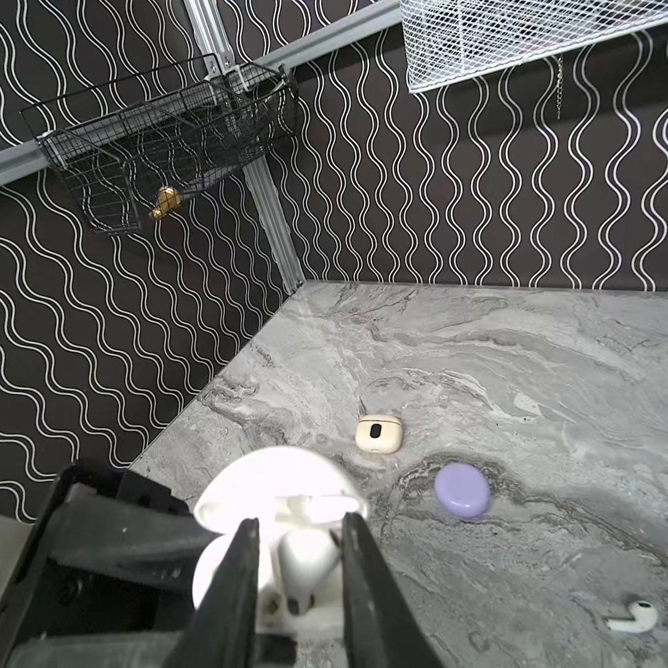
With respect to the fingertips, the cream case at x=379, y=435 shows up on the right side of the frame.
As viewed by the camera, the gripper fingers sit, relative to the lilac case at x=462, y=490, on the left.
